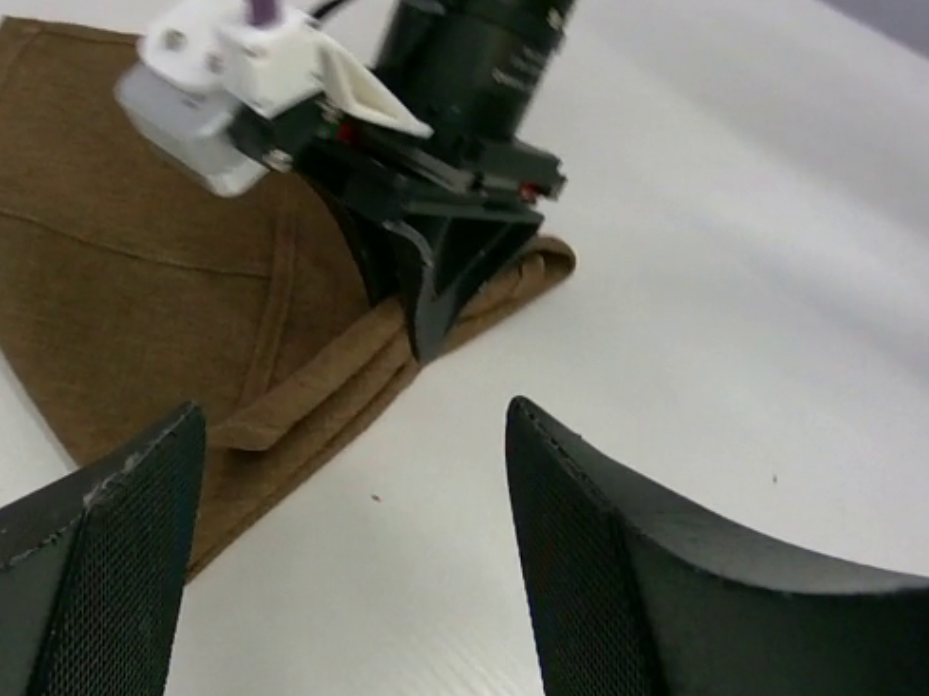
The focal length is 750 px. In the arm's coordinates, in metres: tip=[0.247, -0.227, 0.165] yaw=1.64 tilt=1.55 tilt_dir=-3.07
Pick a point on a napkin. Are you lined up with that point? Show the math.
Napkin: at (99, 246)
Where the gripper would land if lowered straight down: (298, 635)
Error right in the picture ≈ -0.103 m
Error up in the picture ≈ 0.168 m
Picture right, in the arm's axes = (cos(yaw), sin(yaw)) = (cos(1.64), sin(1.64)) = (-0.069, 0.998)
Picture up, in the arm's axes = (-sin(yaw), cos(yaw)) = (-0.998, -0.069)
Move = error right × picture right + error up × picture up = -0.103 × (-0.069, 0.998) + 0.168 × (-0.998, -0.069) = (-0.161, -0.114) m
Target = tip + move = (0.247, -0.227) + (-0.161, -0.114) = (0.086, -0.341) m
Distance to move = √((-0.161)² + (-0.114)²) = 0.197 m
Lined up (within 0.02 m)? 0.197 ≥ 0.02, so no
